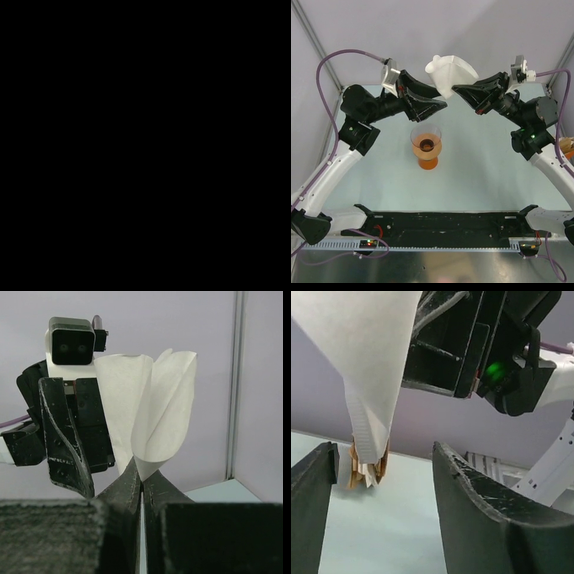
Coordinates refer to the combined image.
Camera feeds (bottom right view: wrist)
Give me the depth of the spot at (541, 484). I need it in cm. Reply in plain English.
The estimated depth of the spot at (541, 484) from the camera is 56.6 cm.
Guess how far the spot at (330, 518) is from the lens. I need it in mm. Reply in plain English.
The distance from the camera to the spot at (330, 518) is 677 mm.
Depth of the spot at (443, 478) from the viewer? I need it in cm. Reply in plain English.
The camera is separated from the spot at (443, 478) by 12.4 cm.
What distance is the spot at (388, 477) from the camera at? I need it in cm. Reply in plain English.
Relative to the camera, the spot at (388, 477) sits at a depth of 80.6 cm.
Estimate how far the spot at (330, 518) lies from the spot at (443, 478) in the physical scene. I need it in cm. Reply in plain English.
The spot at (443, 478) and the spot at (330, 518) sit about 61.6 cm from each other.
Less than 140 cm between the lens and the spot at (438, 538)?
Yes.
